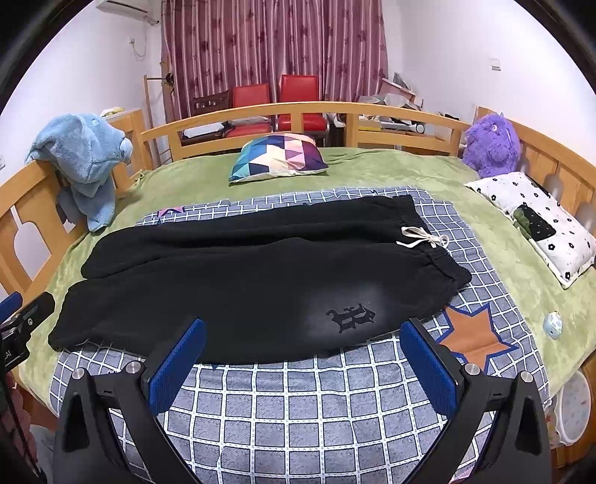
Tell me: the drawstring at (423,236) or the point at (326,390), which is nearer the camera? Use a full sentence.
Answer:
In this photo, of the drawstring at (423,236) and the point at (326,390), the one closer to the camera is the point at (326,390).
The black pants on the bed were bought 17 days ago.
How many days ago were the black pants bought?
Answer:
The black pants were bought 17 days ago.
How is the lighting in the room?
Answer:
Bright and fairly even
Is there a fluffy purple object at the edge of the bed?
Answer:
Yes, a fluffy purple object is at the right side of the bed.
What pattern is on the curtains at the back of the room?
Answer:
Vertical stripes with small dark motifs
